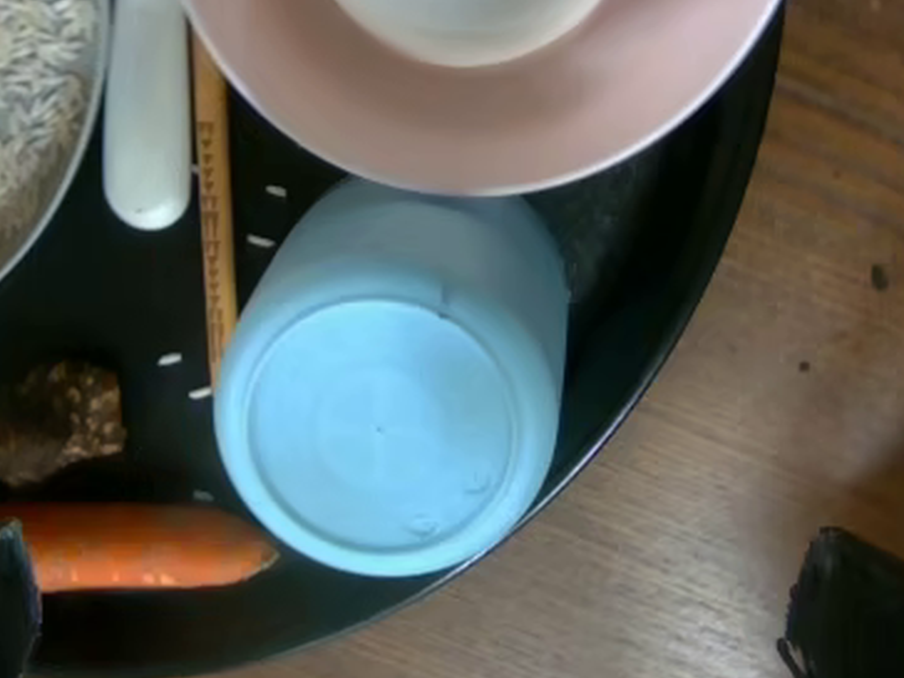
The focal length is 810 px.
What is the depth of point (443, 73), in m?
0.171
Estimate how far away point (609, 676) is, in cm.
23.0
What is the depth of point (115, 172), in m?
0.198
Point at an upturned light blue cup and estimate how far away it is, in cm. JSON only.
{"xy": [393, 408], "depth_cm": 13.7}
